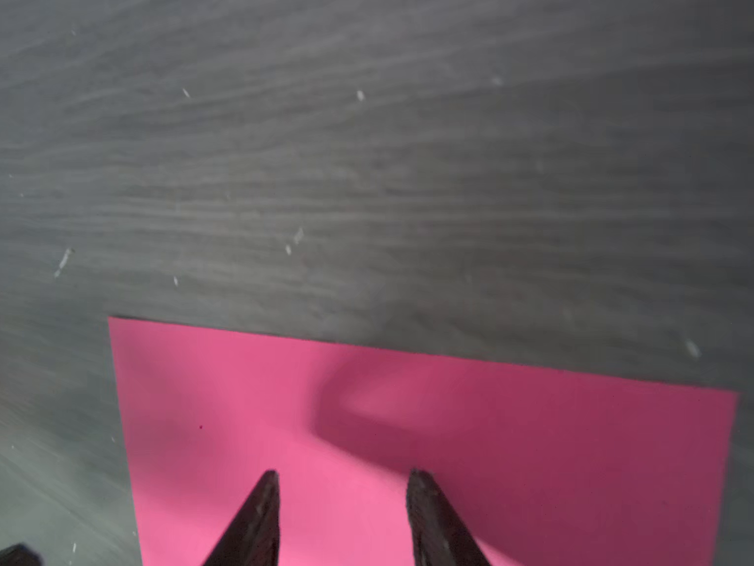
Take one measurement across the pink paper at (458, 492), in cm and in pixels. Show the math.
True size ≈ 21.0 cm
Edges: (127, 453), (716, 523)
Apparent size = √((716 − 127)² + (523 − 453)²) = 593 px
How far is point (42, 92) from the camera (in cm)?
14.6
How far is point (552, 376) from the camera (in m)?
0.077
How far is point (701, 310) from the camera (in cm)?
6.4
